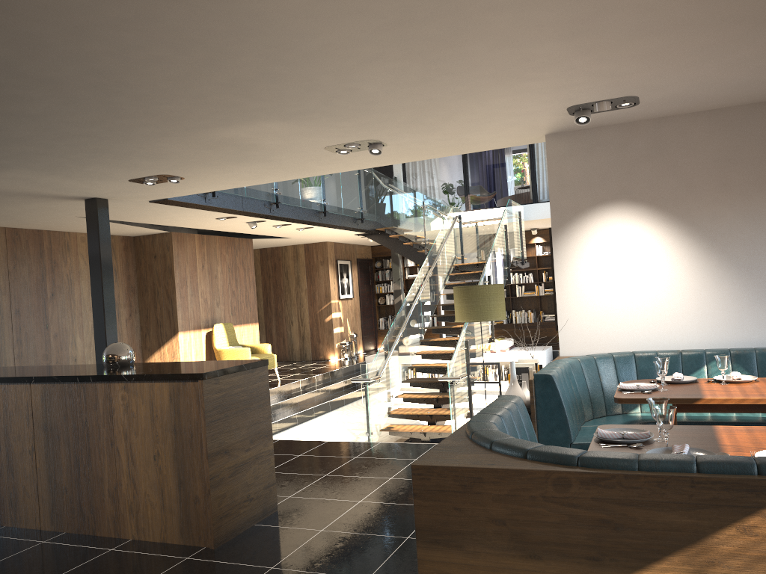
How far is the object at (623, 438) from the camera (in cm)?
312.3
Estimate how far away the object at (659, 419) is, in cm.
307.3
